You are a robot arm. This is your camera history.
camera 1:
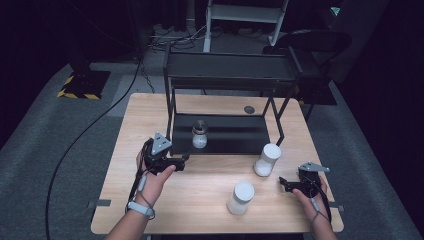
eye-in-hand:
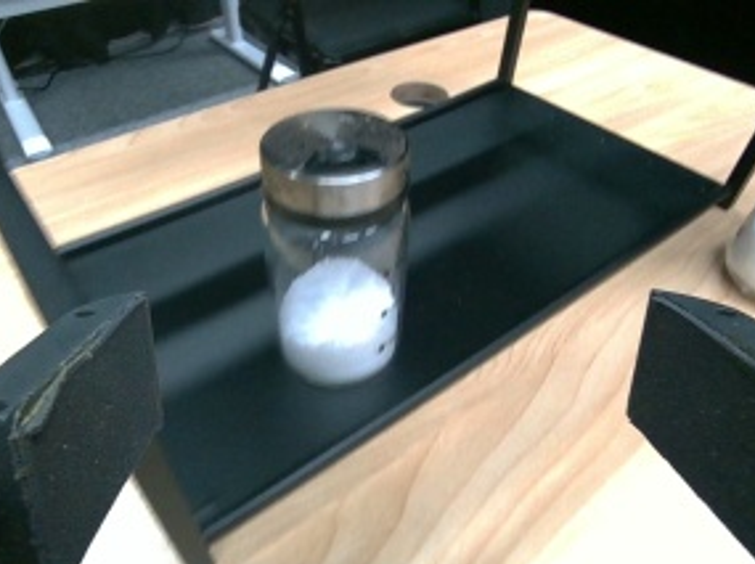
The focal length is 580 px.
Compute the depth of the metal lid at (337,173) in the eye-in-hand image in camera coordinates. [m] 0.197
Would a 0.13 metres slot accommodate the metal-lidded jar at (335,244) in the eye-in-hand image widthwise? yes
